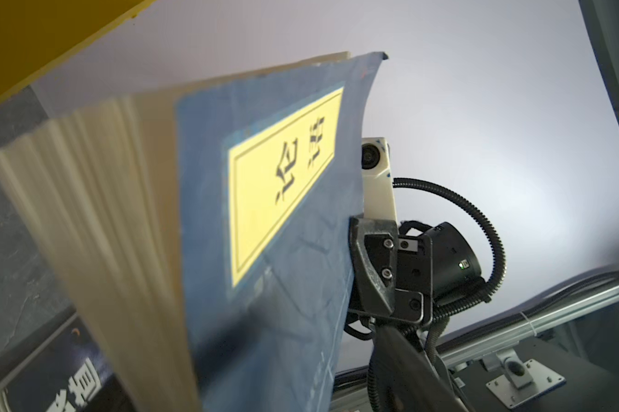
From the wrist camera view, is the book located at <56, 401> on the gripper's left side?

yes

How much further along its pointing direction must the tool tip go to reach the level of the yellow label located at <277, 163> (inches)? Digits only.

0.6

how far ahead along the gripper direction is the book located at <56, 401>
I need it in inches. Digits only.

5.5

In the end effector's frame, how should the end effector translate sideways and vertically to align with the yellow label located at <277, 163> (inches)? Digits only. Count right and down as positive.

(0.2, -2.0)

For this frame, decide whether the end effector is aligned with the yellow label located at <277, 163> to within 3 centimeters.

no

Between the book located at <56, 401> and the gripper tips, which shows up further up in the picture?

the gripper tips

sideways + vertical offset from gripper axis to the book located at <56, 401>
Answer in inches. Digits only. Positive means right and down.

(-8.9, 10.8)

